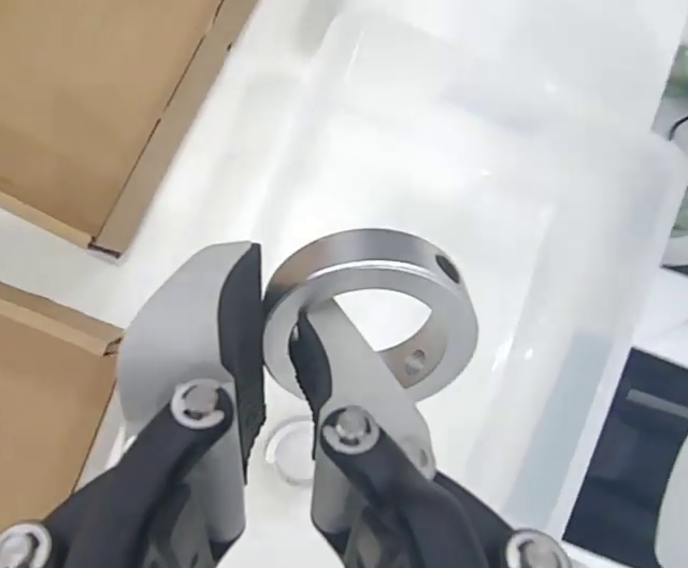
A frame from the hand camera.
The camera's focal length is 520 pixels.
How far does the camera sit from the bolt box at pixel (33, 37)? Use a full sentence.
From the lens, the bolt box at pixel (33, 37) is about 0.308 m away.
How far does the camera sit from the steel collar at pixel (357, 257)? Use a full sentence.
The steel collar at pixel (357, 257) has a depth from the camera of 0.121 m.
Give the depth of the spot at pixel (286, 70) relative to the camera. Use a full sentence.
The camera is separated from the spot at pixel (286, 70) by 0.342 m.
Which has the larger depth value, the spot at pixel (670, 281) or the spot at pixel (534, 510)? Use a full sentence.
Checking the spot at pixel (670, 281) against the spot at pixel (534, 510), the farther from the camera turns out to be the spot at pixel (670, 281).
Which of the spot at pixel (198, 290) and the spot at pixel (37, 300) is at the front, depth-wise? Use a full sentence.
The spot at pixel (198, 290) and the spot at pixel (37, 300) differ in depth, and the closer of them is the spot at pixel (198, 290).
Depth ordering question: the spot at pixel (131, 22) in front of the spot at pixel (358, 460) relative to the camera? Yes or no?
No.
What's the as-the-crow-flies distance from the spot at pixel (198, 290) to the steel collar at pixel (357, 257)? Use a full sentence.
distance from the spot at pixel (198, 290) to the steel collar at pixel (357, 257) is roughly 0.038 m
